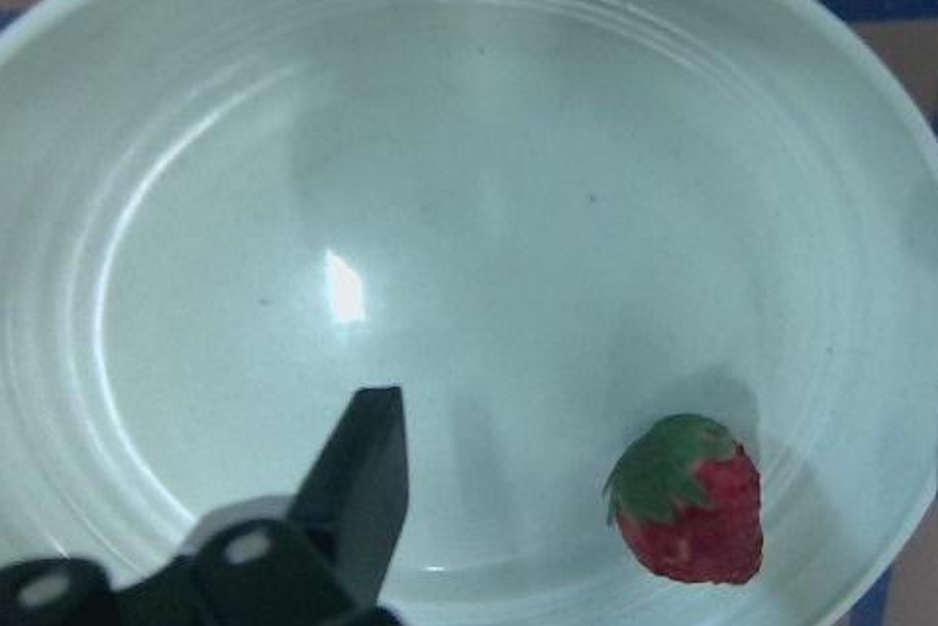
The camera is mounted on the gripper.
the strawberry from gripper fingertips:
0.037 m
